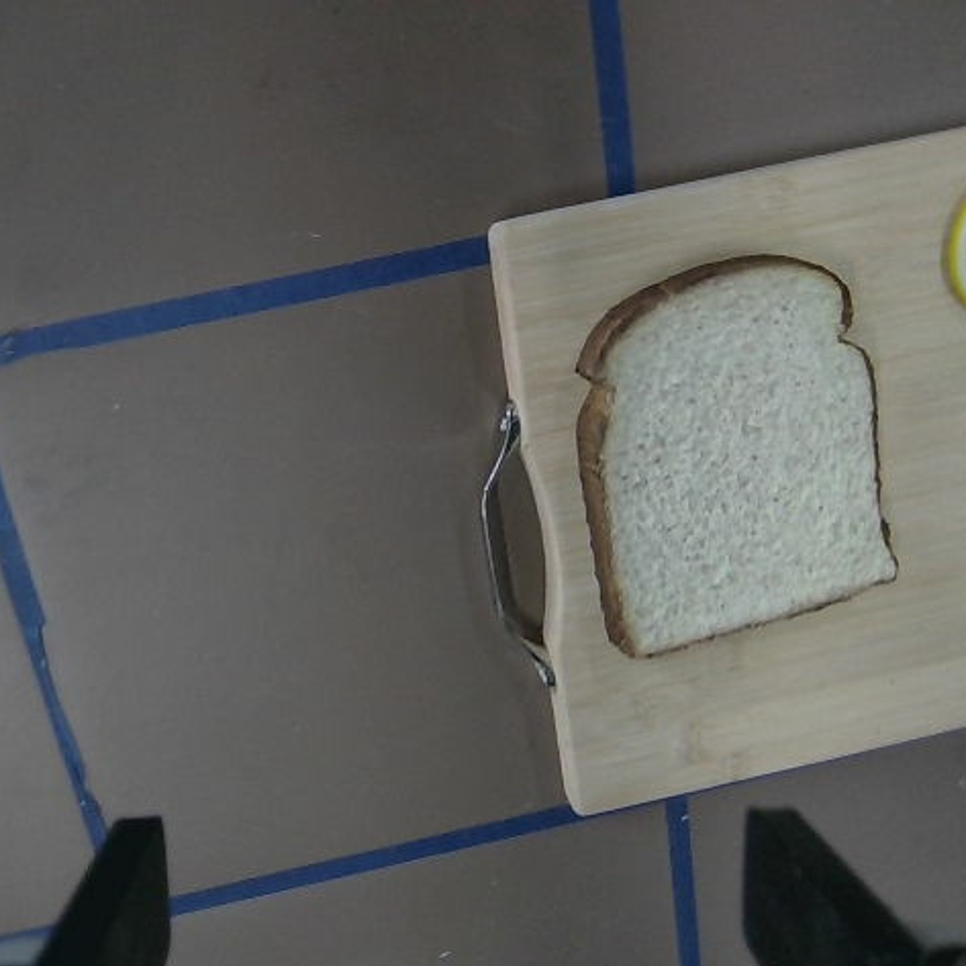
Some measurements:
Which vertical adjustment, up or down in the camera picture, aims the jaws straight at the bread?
Up.
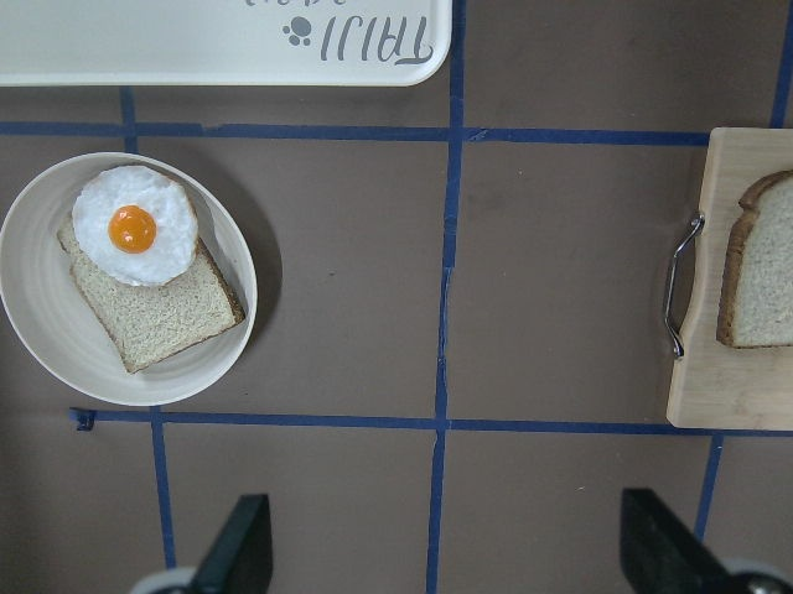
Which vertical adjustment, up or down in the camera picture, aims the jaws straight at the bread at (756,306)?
Up.
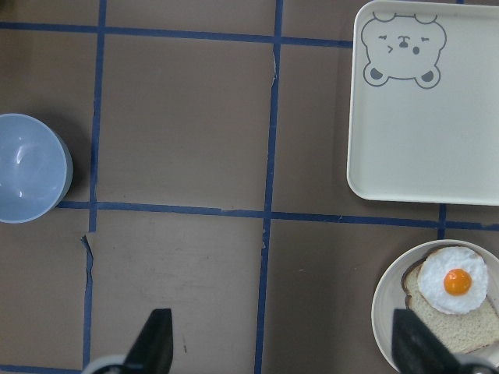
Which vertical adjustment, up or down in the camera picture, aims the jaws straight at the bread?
Down.
